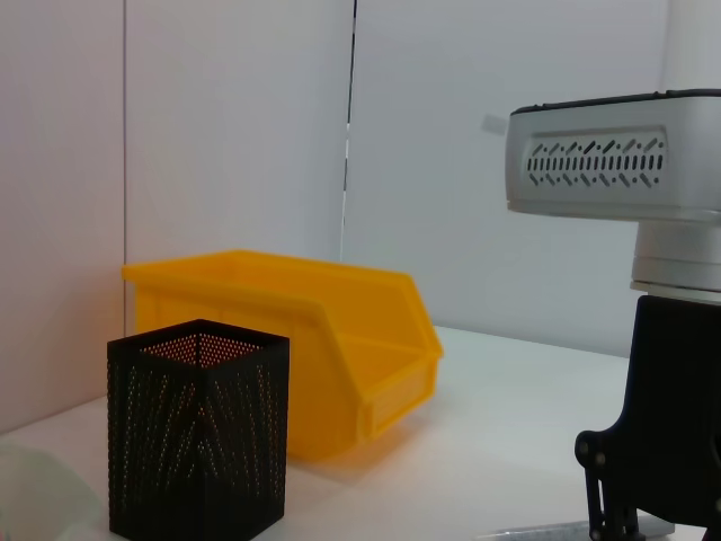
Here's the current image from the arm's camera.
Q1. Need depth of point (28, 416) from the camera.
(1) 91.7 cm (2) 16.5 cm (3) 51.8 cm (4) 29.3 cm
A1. (3) 51.8 cm

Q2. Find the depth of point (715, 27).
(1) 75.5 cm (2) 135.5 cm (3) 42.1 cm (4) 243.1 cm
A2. (1) 75.5 cm

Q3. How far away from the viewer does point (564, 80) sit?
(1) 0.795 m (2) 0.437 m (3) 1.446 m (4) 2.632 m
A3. (1) 0.795 m

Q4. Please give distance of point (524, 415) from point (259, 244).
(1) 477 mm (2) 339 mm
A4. (2) 339 mm

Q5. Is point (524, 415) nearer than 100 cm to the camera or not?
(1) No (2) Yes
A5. (2) Yes

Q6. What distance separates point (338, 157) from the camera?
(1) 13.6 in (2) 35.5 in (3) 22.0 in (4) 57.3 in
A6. (2) 35.5 in

